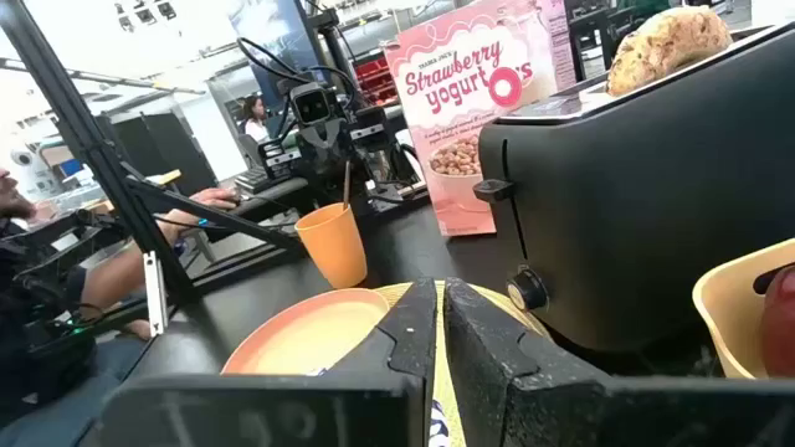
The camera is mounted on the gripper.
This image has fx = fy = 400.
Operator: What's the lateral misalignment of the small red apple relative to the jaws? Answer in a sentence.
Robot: Measured left/right from the fingertips, the small red apple sits 19.8 centimetres right.
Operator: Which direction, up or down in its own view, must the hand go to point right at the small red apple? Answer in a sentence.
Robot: In the camera picture, the jaws need to travel toward the small red apple by going down.
